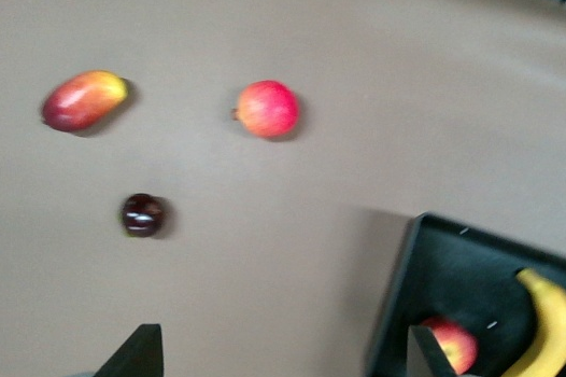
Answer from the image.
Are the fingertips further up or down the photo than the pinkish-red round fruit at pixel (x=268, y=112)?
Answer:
Down
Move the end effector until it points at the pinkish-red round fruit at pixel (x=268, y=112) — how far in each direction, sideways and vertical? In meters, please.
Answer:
left: 0.044; up: 0.127
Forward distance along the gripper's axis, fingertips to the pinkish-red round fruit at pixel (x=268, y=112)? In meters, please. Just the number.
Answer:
0.373
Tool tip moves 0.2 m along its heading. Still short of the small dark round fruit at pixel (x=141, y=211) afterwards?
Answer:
Yes
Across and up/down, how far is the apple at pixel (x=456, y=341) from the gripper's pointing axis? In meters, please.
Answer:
right: 0.188; down: 0.154
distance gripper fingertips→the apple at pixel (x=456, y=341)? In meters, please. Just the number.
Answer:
0.412
